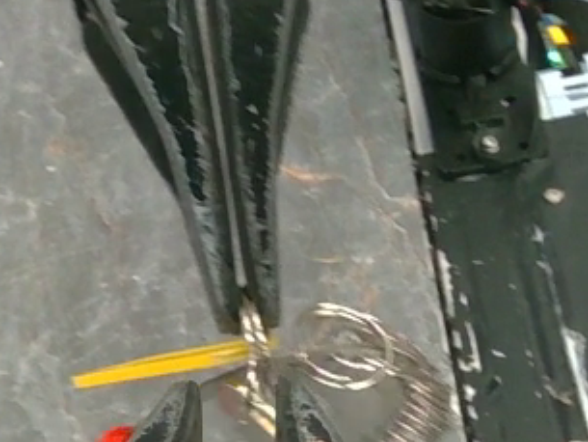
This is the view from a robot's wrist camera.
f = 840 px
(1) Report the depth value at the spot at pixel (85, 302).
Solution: 55.5 centimeters from the camera.
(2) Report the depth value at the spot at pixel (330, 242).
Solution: 54.4 centimeters from the camera.
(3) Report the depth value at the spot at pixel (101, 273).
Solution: 56.5 centimeters from the camera.
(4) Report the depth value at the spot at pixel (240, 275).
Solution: 15.4 centimeters from the camera.
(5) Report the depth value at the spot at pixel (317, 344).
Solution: 50.4 centimeters from the camera.
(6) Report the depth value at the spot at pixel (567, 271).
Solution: 49.6 centimeters from the camera.
